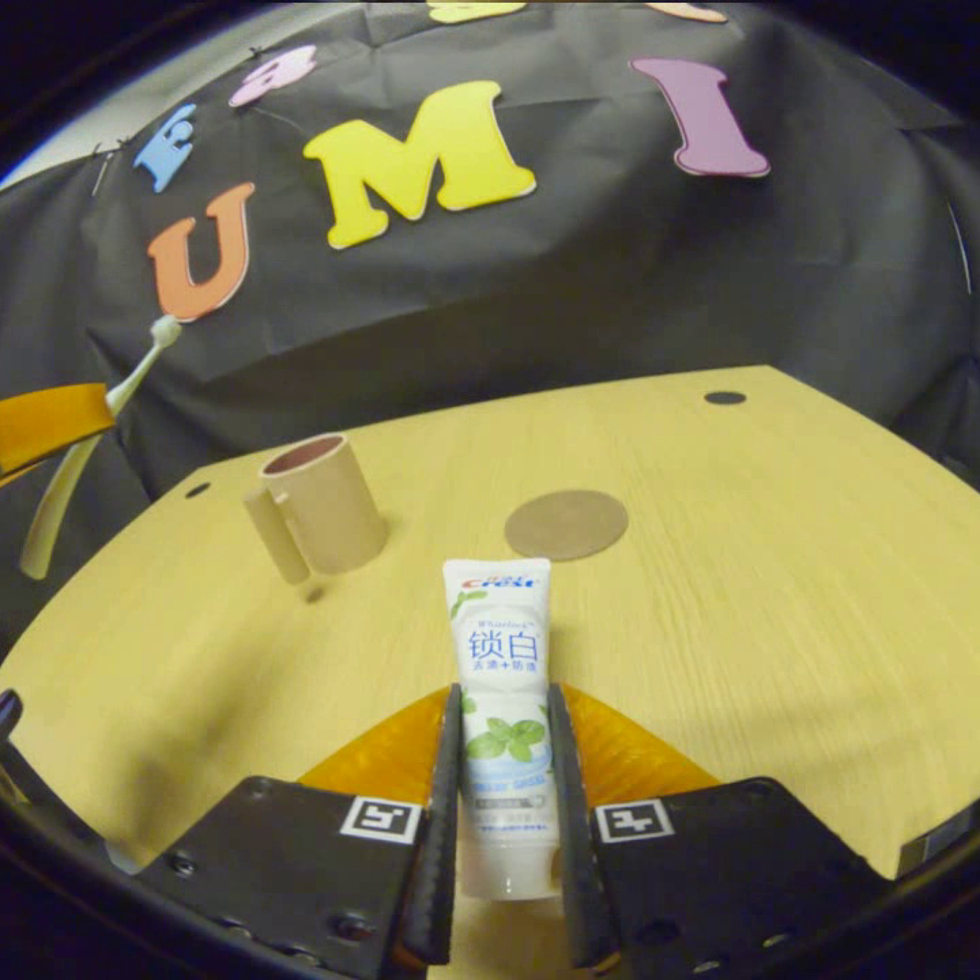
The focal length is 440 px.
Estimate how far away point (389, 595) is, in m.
0.28
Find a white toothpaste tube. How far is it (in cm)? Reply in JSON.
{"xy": [500, 679], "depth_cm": 13.0}
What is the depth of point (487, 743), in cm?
11.2
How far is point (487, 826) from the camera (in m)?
0.09
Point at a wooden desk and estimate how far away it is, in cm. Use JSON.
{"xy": [799, 598], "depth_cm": 20.2}
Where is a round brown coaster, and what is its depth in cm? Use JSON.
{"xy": [565, 524], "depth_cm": 31.7}
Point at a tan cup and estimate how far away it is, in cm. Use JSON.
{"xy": [324, 501], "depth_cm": 28.0}
